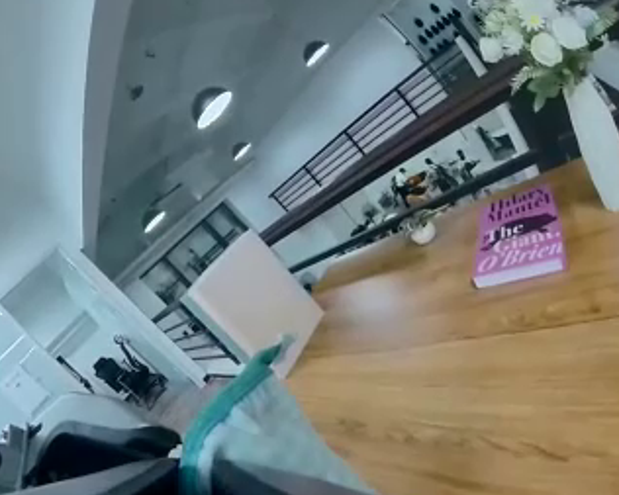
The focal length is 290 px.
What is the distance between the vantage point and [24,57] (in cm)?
113.0

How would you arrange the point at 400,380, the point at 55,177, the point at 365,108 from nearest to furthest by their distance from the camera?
1. the point at 400,380
2. the point at 55,177
3. the point at 365,108

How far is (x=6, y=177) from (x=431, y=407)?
3.922 m

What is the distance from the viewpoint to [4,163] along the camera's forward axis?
206.3cm

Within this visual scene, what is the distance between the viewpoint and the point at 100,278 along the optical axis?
102.69 inches

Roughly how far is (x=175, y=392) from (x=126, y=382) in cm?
118.7

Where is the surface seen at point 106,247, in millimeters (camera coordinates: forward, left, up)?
(4298, 3388, 133)

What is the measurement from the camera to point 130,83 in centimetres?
296.0

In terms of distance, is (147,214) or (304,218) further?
(147,214)

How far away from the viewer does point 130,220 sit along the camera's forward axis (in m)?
4.732

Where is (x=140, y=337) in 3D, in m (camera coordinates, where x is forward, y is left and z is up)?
(2.927, 1.925, -1.017)

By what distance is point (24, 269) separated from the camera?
2.037m

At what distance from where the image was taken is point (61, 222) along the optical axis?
245.0 cm

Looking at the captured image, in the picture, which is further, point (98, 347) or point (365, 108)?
point (365, 108)

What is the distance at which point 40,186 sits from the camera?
2167 millimetres

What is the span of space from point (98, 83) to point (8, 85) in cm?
103.6

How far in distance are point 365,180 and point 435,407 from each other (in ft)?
2.550

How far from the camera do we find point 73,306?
153.24 inches

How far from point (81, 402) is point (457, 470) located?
40.4 centimetres

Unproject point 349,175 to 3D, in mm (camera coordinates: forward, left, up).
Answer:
(1057, -139, 243)

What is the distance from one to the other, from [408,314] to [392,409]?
0.749 ft

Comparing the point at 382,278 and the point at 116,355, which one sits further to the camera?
the point at 116,355

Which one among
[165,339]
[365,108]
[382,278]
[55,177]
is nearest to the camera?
[382,278]
